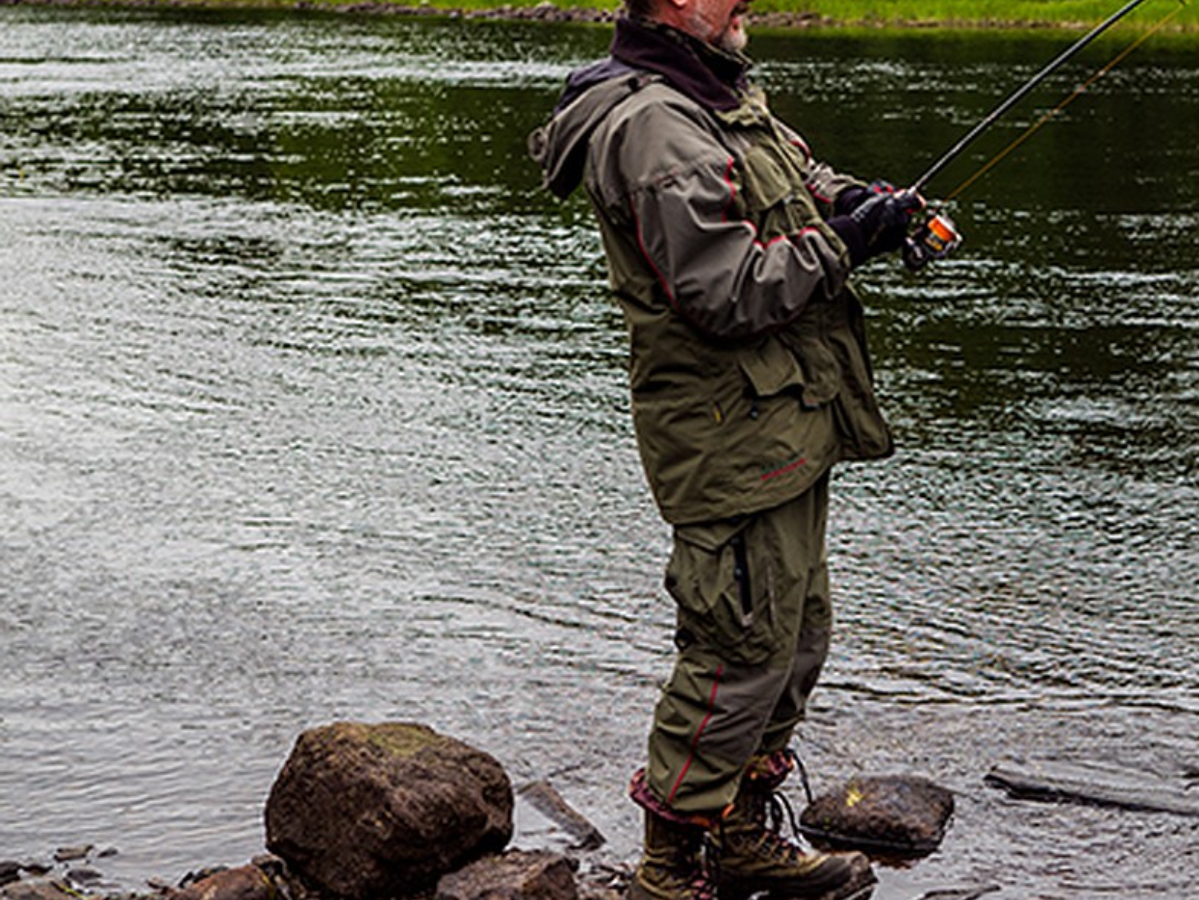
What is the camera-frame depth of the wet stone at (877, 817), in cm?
520.3
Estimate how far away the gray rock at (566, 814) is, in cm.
528.5
